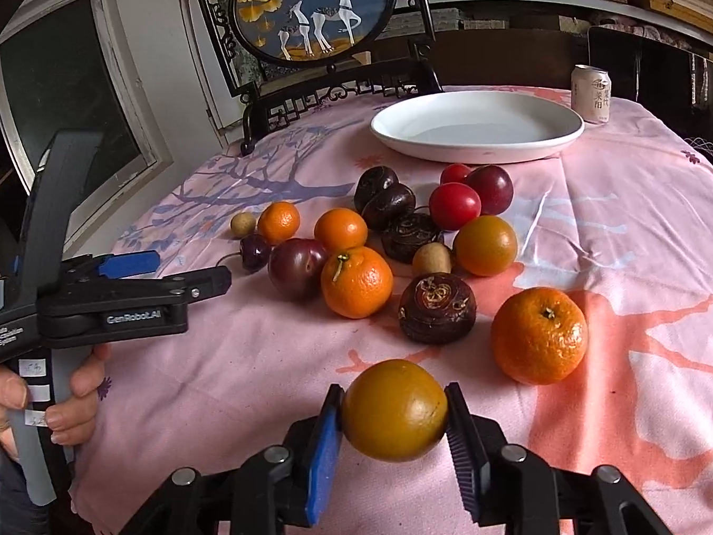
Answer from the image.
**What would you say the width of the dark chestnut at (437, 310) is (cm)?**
Around 3.9 centimetres across.

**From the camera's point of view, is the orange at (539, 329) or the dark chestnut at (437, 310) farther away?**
The dark chestnut sits farther back.

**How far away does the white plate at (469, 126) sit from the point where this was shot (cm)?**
Maybe 36.8 centimetres.

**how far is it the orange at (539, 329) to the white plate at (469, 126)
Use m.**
They're about 0.350 metres apart.

